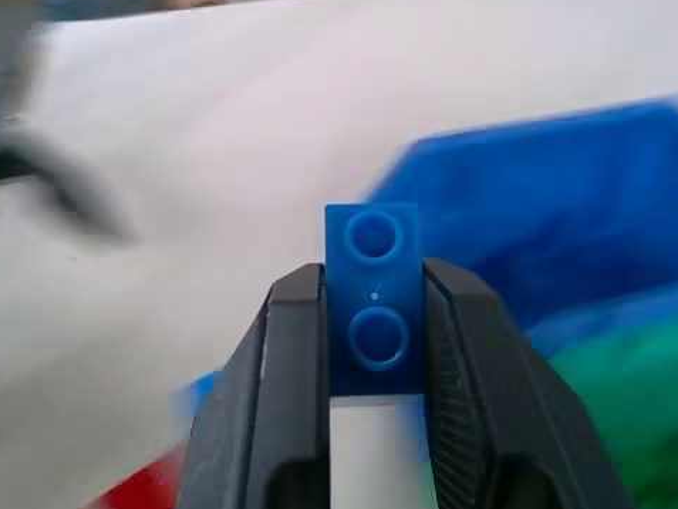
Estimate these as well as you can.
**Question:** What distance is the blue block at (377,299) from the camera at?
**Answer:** approximately 3.5 inches

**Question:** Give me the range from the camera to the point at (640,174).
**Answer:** approximately 10.4 inches

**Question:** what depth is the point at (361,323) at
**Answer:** approximately 3.4 inches

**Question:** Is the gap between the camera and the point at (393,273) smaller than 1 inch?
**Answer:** no

